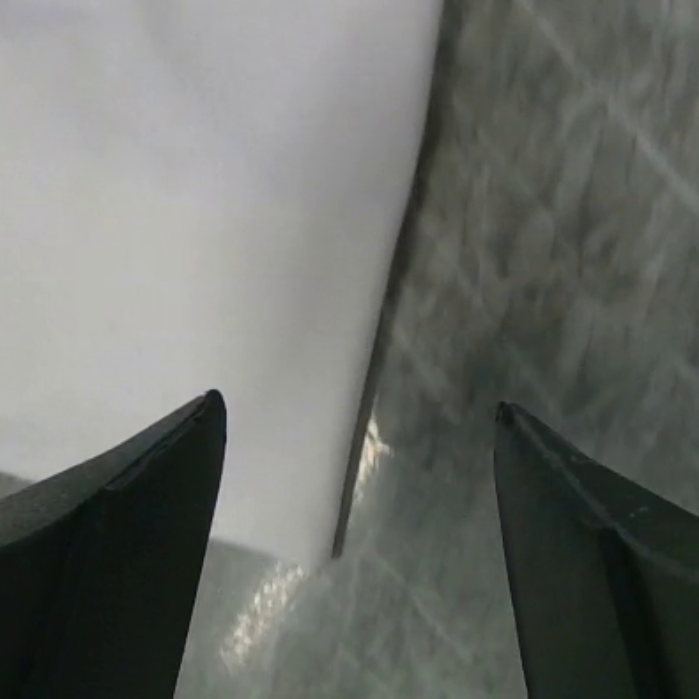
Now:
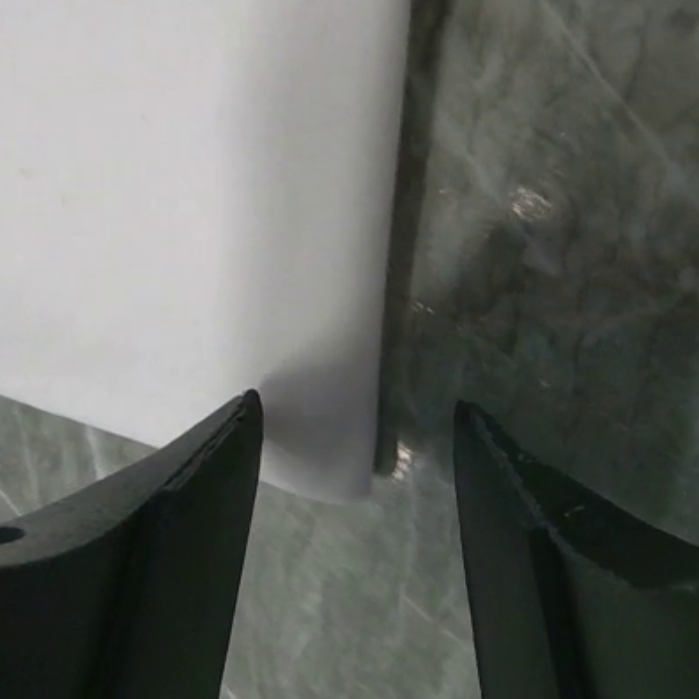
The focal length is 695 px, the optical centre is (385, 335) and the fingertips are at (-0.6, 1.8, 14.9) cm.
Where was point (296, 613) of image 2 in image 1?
[251, 671]
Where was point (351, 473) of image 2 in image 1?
[314, 539]
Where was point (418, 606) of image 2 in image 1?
[351, 656]
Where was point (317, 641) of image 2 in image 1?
[266, 694]
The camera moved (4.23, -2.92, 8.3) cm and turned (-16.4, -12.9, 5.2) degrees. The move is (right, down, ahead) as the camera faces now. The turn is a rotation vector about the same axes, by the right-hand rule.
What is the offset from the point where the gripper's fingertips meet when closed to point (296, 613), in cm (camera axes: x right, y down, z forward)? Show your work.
In image 1: (251, 671)
Lens distortion: small
Corrected for the turn = (251, 671) rotated by (16.4, 12.9, -5.2) degrees = (434, 450)
Disparity in y = 450 - 613 = -163 px
Pixels from centre = 450 - 335 = 115 px
Depth = (focal length · move down - pixels from centre · move ahead) / disparity = (695 · (-2.92) - 115 · 8.3) / (-163) = (-2029.4 - 954.5) / (-163) = -2983.9 / (-163) = 18.3 cm
Right of the camera = (x - centre x) · depth / focal length = (296 - 385) · 18.3 / 695 = -2.3 cm
Down from the camera = (y - centre y) · depth / focal length = (613 - 335) · 18.3 / 695 = 7.3 cm
From the fingertips = (right, down, depth) - fingertips = (-2.3, 7.3, 18.3) - (-0.6, 1.8, 14.9) = (-1.7, 5.5, 3.4) cm
Between the fingers? no
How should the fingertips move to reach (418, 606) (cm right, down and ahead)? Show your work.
In image 1: (351, 656)
Lens distortion: small
Corrected for the turn = (351, 656) rotated by (16.4, 12.9, -5.2) degrees = (525, 435)
Disparity in y = 435 - 606 = -171 px
Pixels from centre = 435 - 335 = 100 px
Depth = (focal length · move down - pixels from centre · move ahead) / disparity = (695 · (-2.92) - 100 · 8.3) / (-171) = (-2029.4 - 830) / (-171) = -2859.4 / (-171) = 16.7 cm
Right of the camera = (x - centre x) · depth / focal length = (418 - 385) · 16.7 / 695 = 0.8 cm
Down from the camera = (y - centre y) · depth / focal length = (606 - 335) · 16.7 / 695 = 6.5 cm
From the fingertips = (right, down, depth) - fingertips = (0.8, 6.5, 16.7) - (-0.6, 1.8, 14.9) = (1.4, 4.7, 1.8) cm
Between the fingers? no
